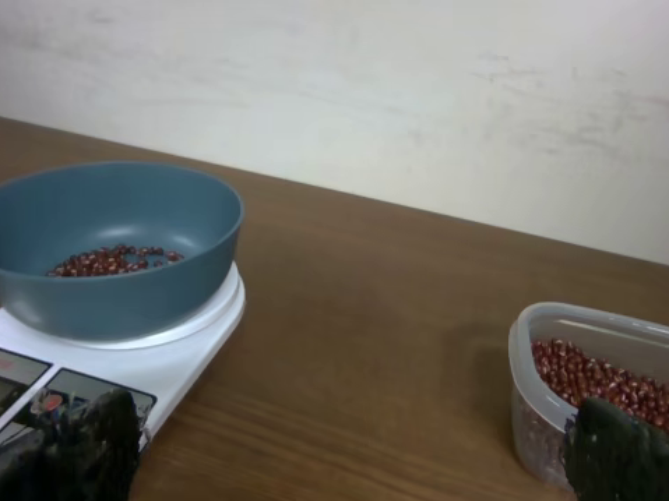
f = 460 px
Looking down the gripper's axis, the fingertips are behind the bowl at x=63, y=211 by 25 cm.
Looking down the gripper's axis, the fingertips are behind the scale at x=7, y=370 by 15 cm.
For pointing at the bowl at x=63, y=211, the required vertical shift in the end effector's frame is down.
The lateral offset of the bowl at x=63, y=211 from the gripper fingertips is 23 cm left.
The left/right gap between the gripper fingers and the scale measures 22 cm left.
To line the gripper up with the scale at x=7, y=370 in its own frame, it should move 22 cm left and 11 cm down.
